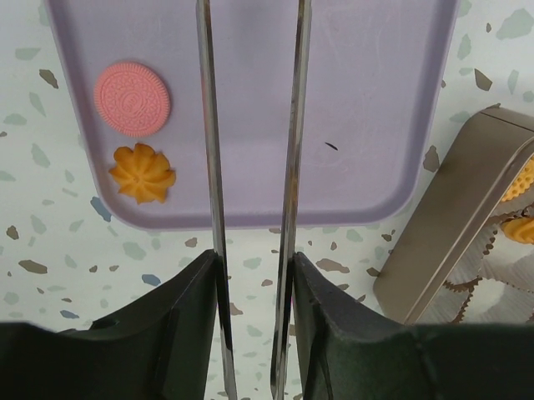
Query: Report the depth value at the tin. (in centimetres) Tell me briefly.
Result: Roughly 21.8 centimetres.
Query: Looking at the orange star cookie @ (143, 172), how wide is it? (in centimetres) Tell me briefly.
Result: It's about 3.8 centimetres across.
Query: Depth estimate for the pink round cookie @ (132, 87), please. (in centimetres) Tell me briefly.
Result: The pink round cookie @ (132, 87) sits about 19.2 centimetres away.
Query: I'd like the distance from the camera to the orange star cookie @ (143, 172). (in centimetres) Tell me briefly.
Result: Maybe 21.3 centimetres.
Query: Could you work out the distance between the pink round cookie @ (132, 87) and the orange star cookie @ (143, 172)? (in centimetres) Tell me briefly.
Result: roughly 5.3 centimetres
